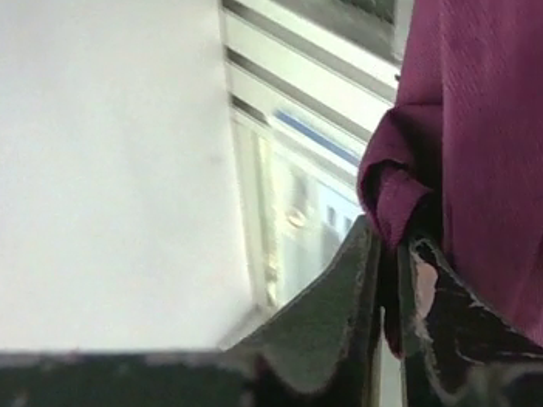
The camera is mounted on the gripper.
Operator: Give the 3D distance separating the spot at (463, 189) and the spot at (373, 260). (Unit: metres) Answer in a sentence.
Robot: The real-world distance between the spot at (463, 189) and the spot at (373, 260) is approximately 0.036 metres.
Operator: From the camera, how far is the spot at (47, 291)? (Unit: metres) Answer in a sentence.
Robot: As far as I can tell, the spot at (47, 291) is 0.326 metres from the camera.
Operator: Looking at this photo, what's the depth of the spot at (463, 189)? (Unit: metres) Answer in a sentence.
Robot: From the viewpoint of this photo, the spot at (463, 189) is 0.135 metres away.
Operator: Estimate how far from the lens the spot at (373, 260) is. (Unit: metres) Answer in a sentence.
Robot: In camera coordinates, the spot at (373, 260) has a depth of 0.110 metres.
